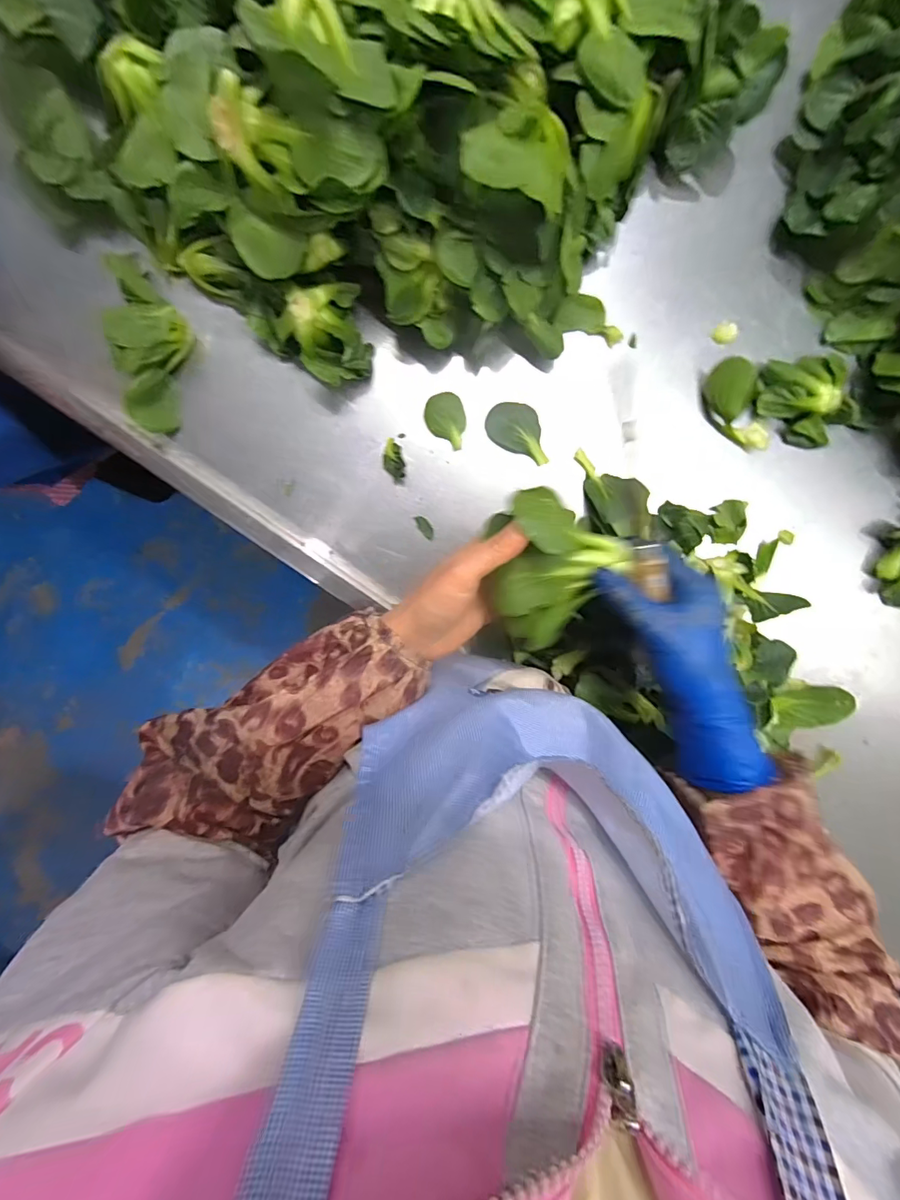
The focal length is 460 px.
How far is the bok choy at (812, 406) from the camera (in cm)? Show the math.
Opposite edges: (752, 410), (860, 410)
Actual size ≈ 9.5 cm
Size in the image = 860 - 752 = 108 px
Distance = focal length · actual size / size in the image = 460 · 9.5 / 108 = 40.5 cm
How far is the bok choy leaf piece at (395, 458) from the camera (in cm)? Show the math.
Opposite edges: (390, 437), (397, 484)
Actual size ≈ 4.3 cm
Size in the image = √((397 - 390)² + (484 - 437)²) = 48 px
Distance = focal length · actual size / size in the image = 460 · 4.3 / 48 = 41.2 cm
